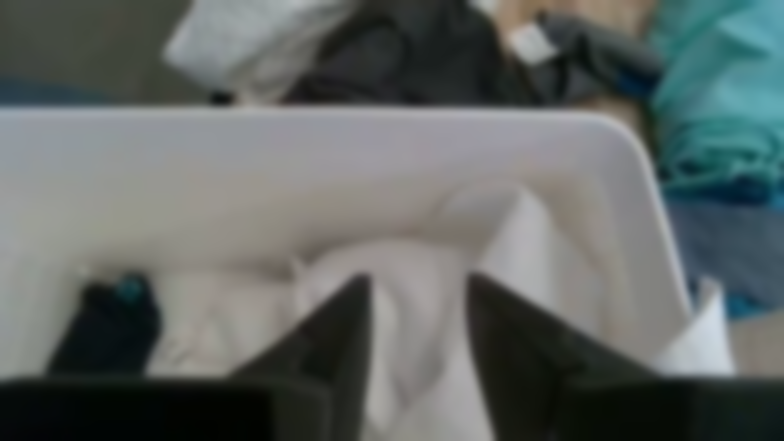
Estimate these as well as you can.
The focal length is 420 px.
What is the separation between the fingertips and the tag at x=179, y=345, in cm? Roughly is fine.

30 cm

